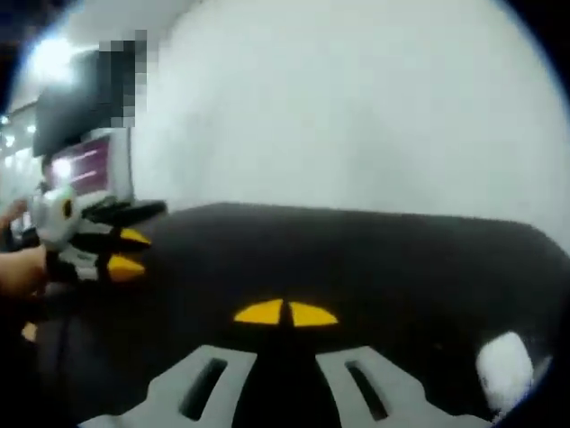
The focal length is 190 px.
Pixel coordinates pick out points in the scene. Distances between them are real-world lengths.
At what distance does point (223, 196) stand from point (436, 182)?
2.540 feet

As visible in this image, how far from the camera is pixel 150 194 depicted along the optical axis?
136.6 cm

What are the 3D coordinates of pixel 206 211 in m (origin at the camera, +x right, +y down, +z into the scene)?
(-0.275, -0.010, 0.632)

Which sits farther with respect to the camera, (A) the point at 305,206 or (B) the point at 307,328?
(A) the point at 305,206

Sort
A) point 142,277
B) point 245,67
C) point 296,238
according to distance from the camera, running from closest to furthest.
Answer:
point 142,277 → point 296,238 → point 245,67

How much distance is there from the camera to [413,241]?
248 mm

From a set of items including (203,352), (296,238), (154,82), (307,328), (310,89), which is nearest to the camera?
(203,352)

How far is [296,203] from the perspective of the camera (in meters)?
0.604

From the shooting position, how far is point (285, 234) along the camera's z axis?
0.346 m

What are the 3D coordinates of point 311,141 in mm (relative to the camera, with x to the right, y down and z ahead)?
(75, -207, 518)

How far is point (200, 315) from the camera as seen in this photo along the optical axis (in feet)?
0.468

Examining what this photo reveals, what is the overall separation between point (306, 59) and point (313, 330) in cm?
63.7

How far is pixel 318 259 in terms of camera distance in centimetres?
24.0

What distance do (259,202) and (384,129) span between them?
1.570 ft

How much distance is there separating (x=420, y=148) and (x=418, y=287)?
370mm

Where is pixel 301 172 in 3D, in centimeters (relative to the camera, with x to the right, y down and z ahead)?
(4.9, -12.5, 56.7)

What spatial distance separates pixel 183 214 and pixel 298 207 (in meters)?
0.401

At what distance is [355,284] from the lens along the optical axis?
176 millimetres

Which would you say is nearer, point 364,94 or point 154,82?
point 364,94

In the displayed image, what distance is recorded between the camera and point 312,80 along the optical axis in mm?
453

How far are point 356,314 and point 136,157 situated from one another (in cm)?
221.3

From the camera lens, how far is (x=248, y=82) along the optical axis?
0.568 meters

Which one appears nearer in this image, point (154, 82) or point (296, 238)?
point (296, 238)
